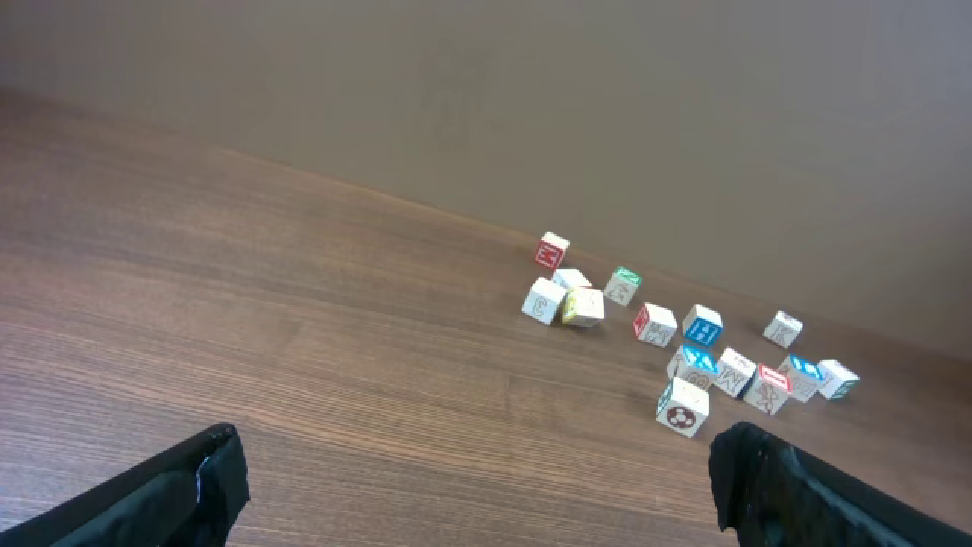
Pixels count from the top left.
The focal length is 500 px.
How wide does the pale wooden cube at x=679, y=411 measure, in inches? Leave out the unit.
1.4
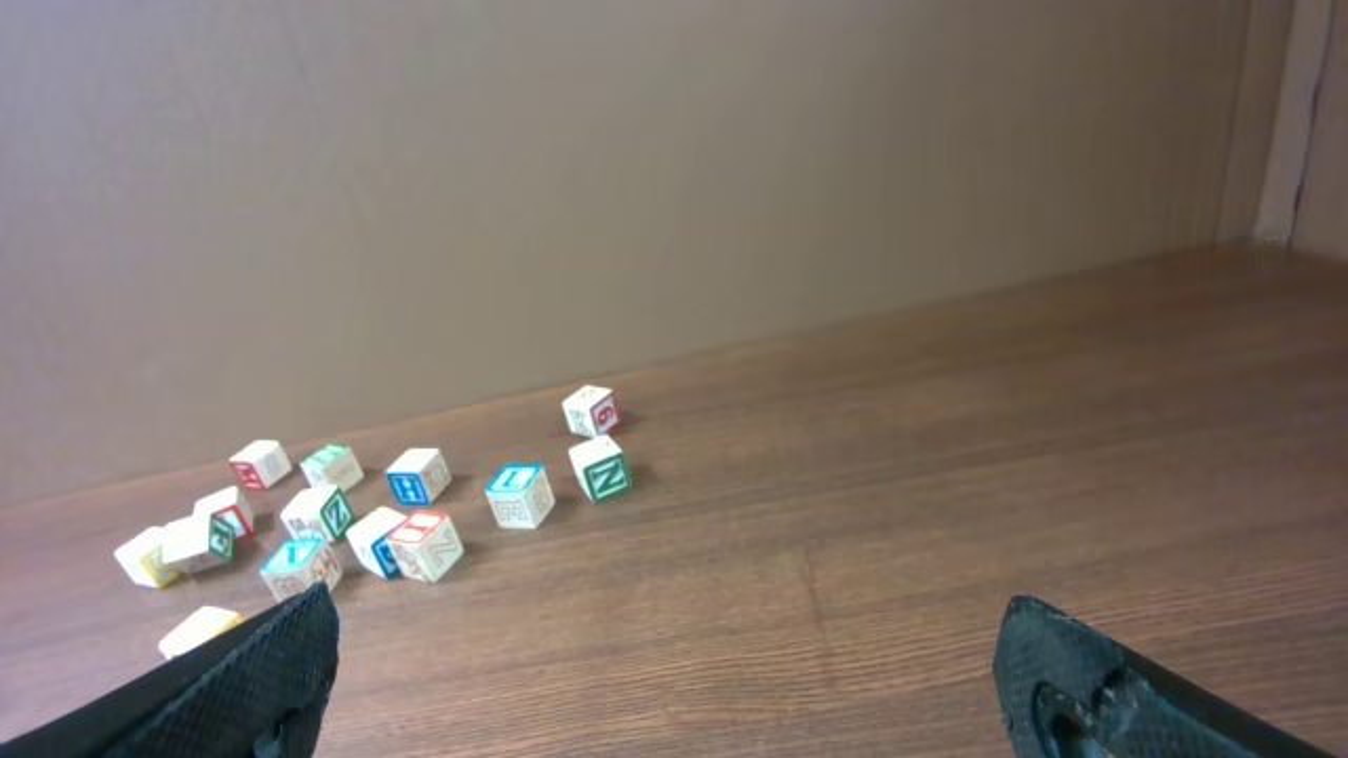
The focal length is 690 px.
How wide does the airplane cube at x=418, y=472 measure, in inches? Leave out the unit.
1.8
